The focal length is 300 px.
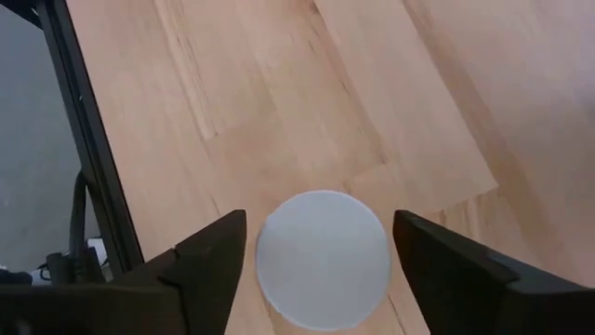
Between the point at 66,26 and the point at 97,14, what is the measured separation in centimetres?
2.4

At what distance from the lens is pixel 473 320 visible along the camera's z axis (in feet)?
0.220

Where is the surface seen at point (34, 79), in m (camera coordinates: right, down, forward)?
(-0.715, -0.244, 0.820)

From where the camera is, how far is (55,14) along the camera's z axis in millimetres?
205

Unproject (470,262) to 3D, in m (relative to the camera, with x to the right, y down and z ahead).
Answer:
(0.039, 0.021, 0.067)

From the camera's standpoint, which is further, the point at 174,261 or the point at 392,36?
the point at 392,36

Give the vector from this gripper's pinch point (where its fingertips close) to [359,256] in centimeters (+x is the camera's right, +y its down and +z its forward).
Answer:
(1.0, 1.0, -1.2)

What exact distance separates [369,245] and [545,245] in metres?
0.116

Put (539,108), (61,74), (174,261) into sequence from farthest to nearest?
(61,74) → (539,108) → (174,261)

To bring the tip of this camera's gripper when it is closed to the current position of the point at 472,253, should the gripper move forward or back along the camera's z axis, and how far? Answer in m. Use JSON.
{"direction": "back", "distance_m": 0.038}

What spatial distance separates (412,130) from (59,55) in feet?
0.759

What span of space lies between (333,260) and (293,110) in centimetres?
10.1

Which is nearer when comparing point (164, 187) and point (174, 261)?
point (174, 261)

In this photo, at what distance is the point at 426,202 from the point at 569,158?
0.076m

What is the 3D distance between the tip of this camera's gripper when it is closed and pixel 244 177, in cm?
7.7

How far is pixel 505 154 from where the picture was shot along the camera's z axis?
15.8 centimetres

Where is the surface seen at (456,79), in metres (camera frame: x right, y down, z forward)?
(0.089, -0.049, 0.166)

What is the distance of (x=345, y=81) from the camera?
6.84 inches

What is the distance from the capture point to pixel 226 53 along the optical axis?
185 millimetres

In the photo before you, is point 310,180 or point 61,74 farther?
point 61,74

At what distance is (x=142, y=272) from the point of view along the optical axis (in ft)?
0.206

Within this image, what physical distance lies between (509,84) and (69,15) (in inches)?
11.04

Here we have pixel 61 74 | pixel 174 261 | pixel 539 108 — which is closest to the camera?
pixel 174 261

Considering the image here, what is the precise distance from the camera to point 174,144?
0.181 meters

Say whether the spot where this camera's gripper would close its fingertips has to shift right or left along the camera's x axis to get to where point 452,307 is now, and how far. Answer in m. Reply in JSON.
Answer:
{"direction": "right", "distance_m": 0.028}

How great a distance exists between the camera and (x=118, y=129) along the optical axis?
0.187 m

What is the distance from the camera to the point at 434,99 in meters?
0.166
